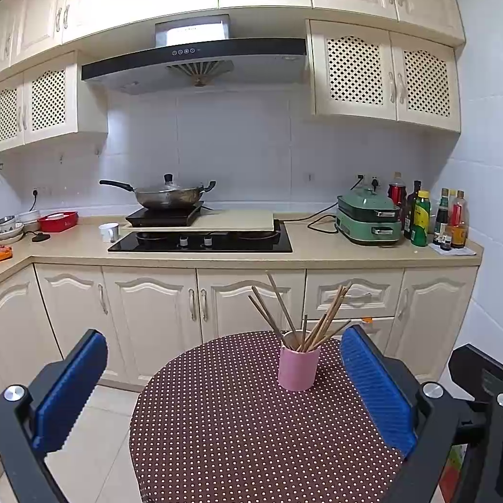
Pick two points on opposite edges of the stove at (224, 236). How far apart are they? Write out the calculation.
Real size ≈ 74.3 cm
Edge pixels: (124, 236), (288, 236)
Apparent size = 288 − 124 = 164 px
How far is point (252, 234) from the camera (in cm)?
122.5
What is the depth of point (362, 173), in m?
1.424
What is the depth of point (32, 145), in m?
1.378
